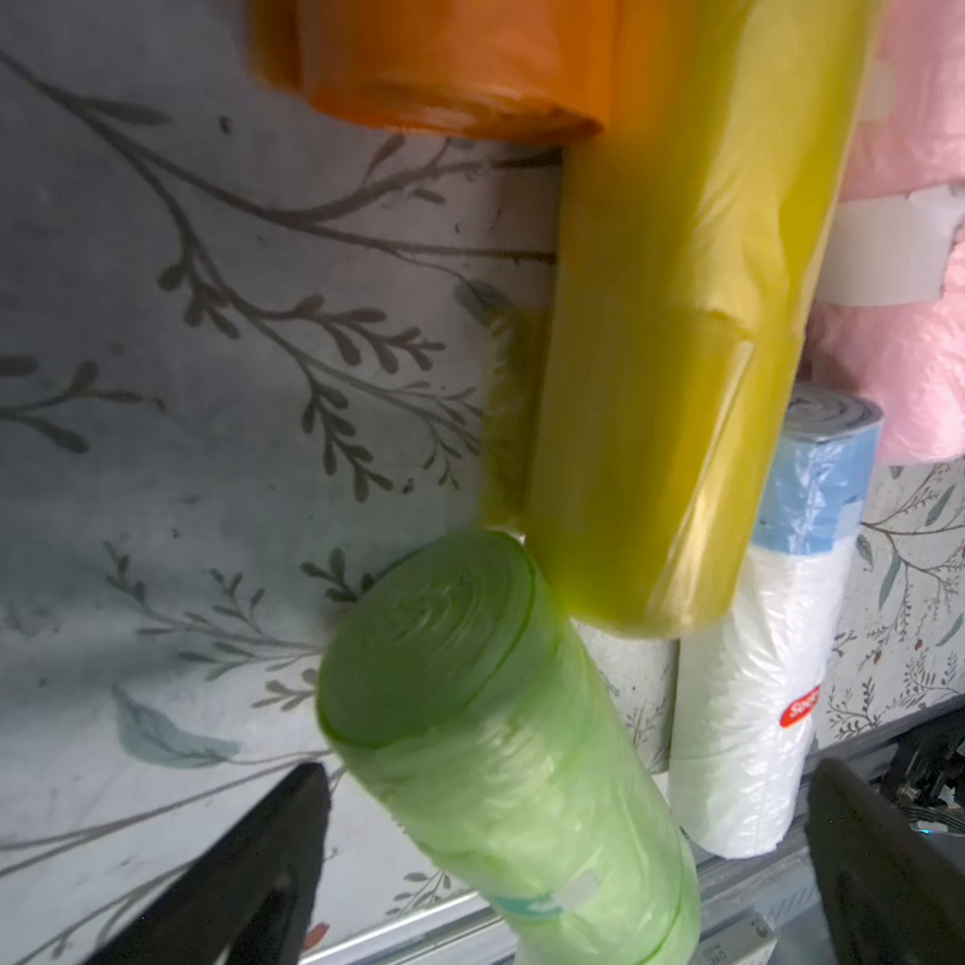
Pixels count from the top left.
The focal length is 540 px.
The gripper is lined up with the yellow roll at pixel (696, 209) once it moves 0.020 metres to the right and 0.086 metres up.
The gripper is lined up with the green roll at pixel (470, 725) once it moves 0.015 metres to the left and 0.016 metres up.
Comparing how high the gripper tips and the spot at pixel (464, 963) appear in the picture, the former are higher.
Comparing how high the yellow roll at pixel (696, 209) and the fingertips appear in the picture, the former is higher.
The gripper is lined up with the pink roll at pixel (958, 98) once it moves 0.074 metres to the right and 0.102 metres up.
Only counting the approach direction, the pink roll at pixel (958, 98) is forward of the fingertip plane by 0.059 metres.
